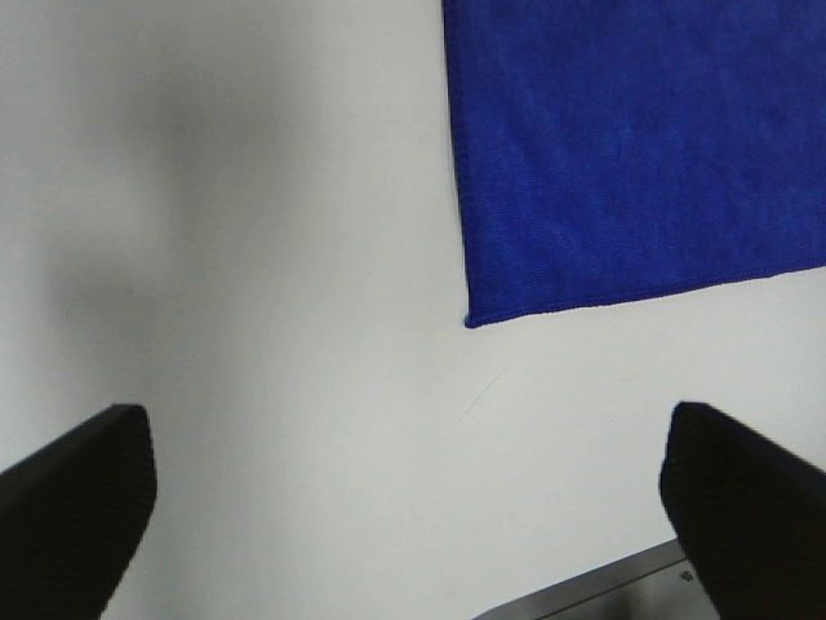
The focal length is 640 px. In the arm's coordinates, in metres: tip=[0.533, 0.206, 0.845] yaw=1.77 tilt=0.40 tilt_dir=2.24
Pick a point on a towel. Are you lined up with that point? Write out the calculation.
Towel: pixel (633, 144)
Going straight down, the gripper lands at: (291, 313)
Error right in the image ≈ 0.143 m
Error up in the image ≈ 0.063 m
Image right, in the arm's axes = (cos(yaw), sin(yaw)) = (cos(1.77), sin(1.77)) = (-0.198, 0.980)
Image up, in the arm's axes = (-sin(yaw), cos(yaw)) = (-0.980, -0.198)
Move = error right × image right + error up × image up = 0.143 × (-0.198, 0.980) + 0.063 × (-0.980, -0.198) = (-0.090, 0.128) m
Goal = tip + move = (0.533, 0.206) + (-0.090, 0.128) = (0.443, 0.334) m
Length of the move = √((-0.090)² + 0.128²) = 0.156 m
Lined up (within 0.02 m)? 0.156 ≥ 0.02, so no
